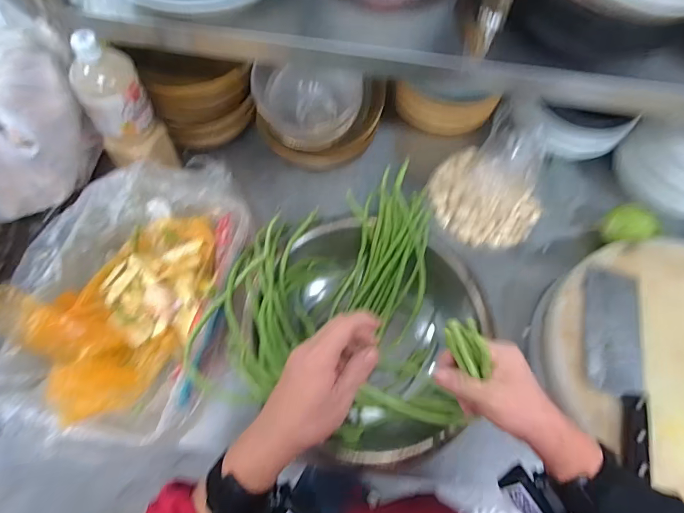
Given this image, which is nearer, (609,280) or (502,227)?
(609,280)

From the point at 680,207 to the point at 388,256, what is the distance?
584mm

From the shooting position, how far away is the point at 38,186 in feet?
2.066

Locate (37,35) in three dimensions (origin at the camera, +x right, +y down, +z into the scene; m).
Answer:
(-0.462, -0.335, 0.603)

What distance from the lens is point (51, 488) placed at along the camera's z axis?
1.272m

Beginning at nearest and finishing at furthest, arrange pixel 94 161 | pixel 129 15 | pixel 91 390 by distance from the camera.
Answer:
pixel 91 390
pixel 129 15
pixel 94 161

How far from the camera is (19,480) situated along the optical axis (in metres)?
1.267

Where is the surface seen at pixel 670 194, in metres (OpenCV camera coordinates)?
(0.616, -0.116, 0.771)

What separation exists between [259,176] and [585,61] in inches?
22.01

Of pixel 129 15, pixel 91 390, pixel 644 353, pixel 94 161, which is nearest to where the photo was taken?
pixel 91 390

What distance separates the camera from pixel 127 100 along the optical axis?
0.565m

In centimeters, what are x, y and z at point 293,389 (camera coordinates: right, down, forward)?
(-4.0, 11.0, 33.5)

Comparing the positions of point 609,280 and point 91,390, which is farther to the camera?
point 609,280

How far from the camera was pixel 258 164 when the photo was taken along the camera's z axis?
0.801 m

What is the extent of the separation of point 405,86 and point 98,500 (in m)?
1.507

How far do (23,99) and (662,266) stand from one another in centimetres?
100.5

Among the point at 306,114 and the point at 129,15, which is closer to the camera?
the point at 129,15

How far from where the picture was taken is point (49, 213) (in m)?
0.618

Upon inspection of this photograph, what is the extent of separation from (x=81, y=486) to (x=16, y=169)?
115.1 centimetres

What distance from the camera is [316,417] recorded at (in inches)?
13.31

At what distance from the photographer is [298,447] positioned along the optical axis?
0.335 meters

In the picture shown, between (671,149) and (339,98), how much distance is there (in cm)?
58.1

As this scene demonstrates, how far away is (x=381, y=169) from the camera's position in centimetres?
88.0
